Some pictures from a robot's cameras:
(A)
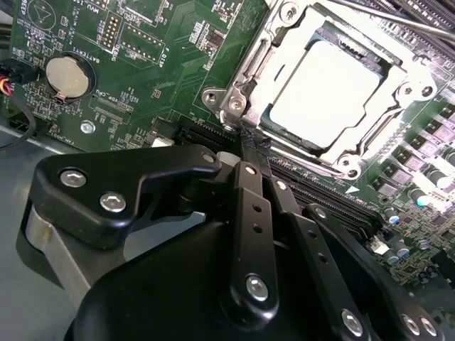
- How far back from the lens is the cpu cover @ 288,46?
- 12.5cm
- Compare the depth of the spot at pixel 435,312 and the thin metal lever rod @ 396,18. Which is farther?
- The spot at pixel 435,312
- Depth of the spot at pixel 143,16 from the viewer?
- 12.6cm
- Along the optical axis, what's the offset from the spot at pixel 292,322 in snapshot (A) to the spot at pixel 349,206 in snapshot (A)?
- 10.9cm
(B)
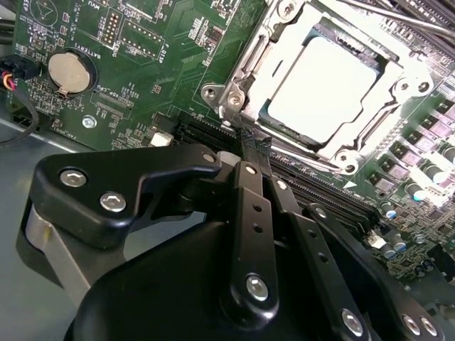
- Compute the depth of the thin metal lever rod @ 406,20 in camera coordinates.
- 12.6cm
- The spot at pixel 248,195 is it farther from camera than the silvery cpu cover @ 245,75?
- No
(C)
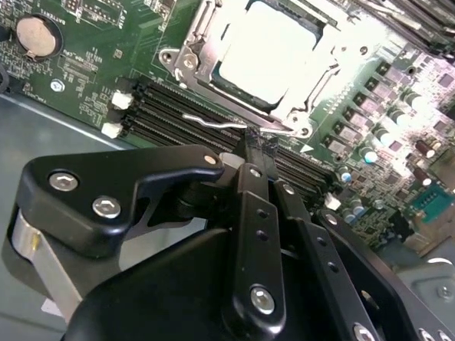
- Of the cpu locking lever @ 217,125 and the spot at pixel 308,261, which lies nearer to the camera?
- The spot at pixel 308,261
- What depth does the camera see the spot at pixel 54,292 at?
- 6.9cm
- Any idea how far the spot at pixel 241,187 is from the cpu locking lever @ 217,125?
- 9.2cm
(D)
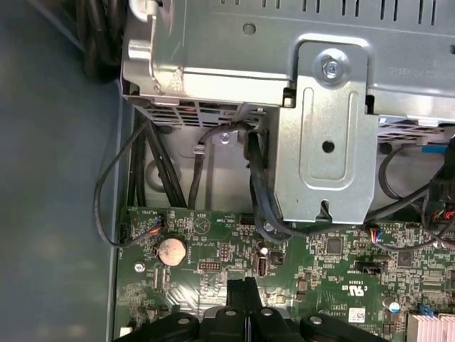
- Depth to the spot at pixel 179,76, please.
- 12.9cm
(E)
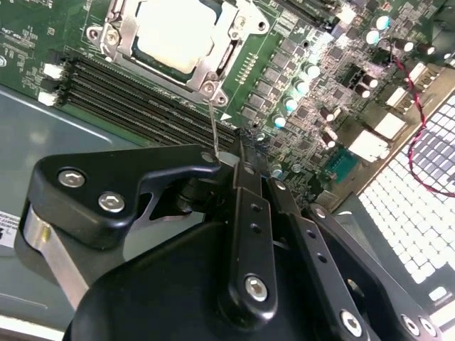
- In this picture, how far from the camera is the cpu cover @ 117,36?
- 17.8cm
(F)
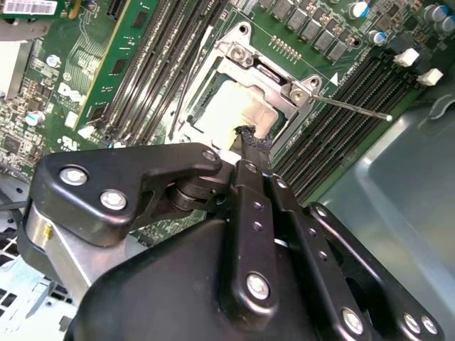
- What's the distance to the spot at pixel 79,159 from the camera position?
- 7.7cm
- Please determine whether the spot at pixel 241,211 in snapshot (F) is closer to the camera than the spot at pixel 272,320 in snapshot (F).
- No
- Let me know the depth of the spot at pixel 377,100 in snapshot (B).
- 14.1cm
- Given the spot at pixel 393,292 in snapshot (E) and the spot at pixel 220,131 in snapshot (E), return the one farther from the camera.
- The spot at pixel 220,131 in snapshot (E)
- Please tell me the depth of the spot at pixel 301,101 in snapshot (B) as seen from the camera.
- 14.0cm
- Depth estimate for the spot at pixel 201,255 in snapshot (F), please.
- 7.3cm
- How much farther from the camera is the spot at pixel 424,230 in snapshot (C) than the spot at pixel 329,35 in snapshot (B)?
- 8.6cm
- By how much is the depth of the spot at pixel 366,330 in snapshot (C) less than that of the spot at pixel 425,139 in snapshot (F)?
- 10.2cm
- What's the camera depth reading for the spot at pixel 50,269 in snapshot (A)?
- 7.5cm
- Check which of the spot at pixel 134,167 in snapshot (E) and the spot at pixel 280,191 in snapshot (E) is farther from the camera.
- The spot at pixel 280,191 in snapshot (E)
